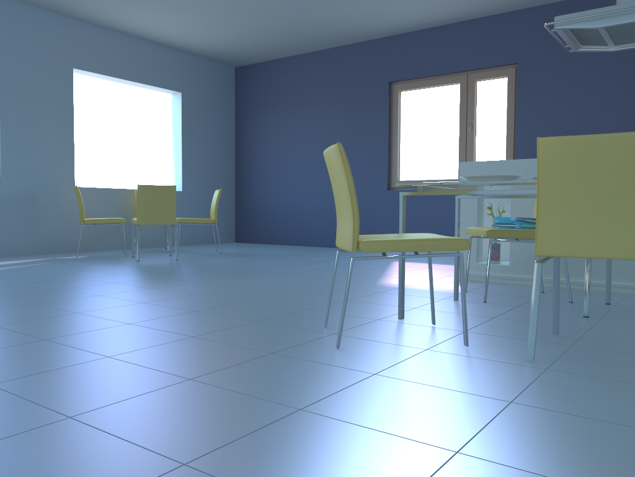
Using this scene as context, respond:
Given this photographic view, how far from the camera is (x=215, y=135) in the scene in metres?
7.59

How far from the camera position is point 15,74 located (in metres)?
5.41

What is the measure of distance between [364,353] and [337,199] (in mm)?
560

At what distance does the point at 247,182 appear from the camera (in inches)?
307

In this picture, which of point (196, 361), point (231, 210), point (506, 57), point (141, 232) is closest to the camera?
point (196, 361)

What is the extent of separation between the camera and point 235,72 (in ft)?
25.7

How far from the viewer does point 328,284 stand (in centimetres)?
354

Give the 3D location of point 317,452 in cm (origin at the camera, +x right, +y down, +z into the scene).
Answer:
(0, 42, 107)

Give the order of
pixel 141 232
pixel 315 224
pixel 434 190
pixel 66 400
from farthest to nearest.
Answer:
pixel 315 224, pixel 141 232, pixel 434 190, pixel 66 400

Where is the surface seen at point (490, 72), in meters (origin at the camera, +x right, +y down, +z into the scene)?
(1.81, -1.74, 5.77)

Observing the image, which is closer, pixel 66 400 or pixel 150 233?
pixel 66 400

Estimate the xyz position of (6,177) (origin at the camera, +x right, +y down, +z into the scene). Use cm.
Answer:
(-304, -60, 538)

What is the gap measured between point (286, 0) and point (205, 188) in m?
2.95

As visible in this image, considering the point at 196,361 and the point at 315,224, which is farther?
the point at 315,224

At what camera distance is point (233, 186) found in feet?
25.9

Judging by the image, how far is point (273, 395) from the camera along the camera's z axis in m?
1.40

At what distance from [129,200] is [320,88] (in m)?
2.73

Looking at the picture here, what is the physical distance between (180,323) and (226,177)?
18.6ft

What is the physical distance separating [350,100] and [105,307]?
478cm

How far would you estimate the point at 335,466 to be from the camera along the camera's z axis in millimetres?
1019

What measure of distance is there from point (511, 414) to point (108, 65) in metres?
6.17

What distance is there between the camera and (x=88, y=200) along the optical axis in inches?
240

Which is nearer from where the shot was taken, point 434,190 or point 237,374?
point 237,374
